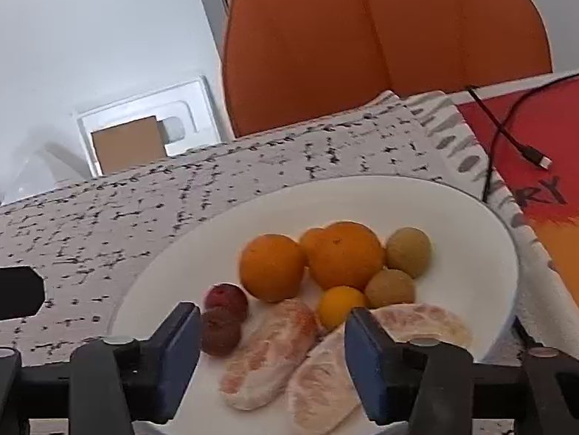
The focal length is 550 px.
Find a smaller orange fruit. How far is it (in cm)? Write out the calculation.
Position in the image: (273, 262)
Edges: (239, 268), (304, 268)
Size in the image = 304 − 239 = 65 px
Real size ≈ 3.6 cm
Depth = focal length × real size / size in the image = 550 × 3.6 / 65 = 30.5 cm
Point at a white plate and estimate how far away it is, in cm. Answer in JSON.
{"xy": [473, 272], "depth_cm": 25.5}
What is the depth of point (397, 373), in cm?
9.2
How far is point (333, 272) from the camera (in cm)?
27.8
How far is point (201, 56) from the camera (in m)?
1.739
